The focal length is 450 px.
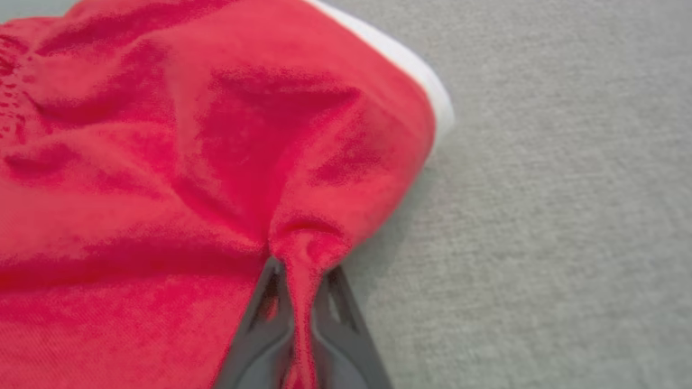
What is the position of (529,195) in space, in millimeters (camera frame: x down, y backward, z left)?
(0, -129, -51)

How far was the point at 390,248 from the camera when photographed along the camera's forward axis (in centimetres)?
11.8

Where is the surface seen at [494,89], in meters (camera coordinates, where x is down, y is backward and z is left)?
(-0.035, -0.160, -0.050)

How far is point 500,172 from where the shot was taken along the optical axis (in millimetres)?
135

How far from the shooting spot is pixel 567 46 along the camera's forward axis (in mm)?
176

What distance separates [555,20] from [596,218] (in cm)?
10.2

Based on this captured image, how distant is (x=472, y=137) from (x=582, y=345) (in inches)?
2.73

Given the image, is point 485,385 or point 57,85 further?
point 57,85

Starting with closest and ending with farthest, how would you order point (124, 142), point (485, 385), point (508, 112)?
point (485, 385)
point (124, 142)
point (508, 112)

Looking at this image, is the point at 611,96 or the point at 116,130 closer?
the point at 116,130

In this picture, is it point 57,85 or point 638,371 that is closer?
point 638,371

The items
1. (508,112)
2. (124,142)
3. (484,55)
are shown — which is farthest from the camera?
(484,55)

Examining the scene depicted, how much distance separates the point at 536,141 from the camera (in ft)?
0.47

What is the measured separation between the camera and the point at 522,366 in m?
0.10

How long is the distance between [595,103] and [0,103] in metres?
0.19

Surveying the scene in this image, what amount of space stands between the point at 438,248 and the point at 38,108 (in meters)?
0.12

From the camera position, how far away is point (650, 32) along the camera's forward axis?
181 mm

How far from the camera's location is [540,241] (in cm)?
11.9

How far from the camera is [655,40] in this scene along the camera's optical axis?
177 millimetres

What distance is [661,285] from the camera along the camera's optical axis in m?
0.11

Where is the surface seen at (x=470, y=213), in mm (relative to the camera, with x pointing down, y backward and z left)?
(5, -125, -34)

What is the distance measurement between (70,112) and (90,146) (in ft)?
0.05

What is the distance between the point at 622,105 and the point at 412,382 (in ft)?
0.39
